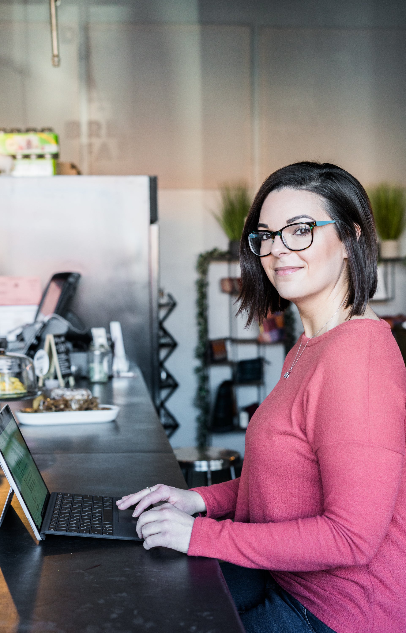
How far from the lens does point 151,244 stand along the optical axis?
11.3ft

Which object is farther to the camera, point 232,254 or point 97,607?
point 232,254

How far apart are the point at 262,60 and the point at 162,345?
2.49 metres

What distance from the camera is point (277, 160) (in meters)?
5.08

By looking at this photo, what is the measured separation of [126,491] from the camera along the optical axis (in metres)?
1.19

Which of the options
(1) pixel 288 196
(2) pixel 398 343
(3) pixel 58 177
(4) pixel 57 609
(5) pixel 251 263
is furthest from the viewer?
(2) pixel 398 343

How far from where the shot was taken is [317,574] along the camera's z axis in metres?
1.02

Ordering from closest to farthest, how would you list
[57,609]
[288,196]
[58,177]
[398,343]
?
[57,609], [288,196], [58,177], [398,343]

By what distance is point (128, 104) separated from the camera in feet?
16.1

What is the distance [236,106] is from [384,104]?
1.27 meters

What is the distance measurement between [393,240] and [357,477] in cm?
439

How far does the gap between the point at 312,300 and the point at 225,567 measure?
1.99 ft

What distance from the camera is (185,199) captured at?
16.7ft

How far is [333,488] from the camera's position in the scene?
92 cm

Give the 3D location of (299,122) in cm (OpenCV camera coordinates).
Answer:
(81, -163, 506)

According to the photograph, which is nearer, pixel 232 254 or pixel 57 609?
pixel 57 609

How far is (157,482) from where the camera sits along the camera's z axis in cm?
125

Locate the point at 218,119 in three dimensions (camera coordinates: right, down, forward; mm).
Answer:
(131, -1640, 5027)

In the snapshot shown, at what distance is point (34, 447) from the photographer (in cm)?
154

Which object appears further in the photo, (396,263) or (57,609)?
(396,263)

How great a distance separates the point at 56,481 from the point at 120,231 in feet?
7.67

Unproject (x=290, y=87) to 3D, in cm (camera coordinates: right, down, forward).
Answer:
(73, -191, 502)

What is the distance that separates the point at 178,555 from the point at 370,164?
4.79 meters
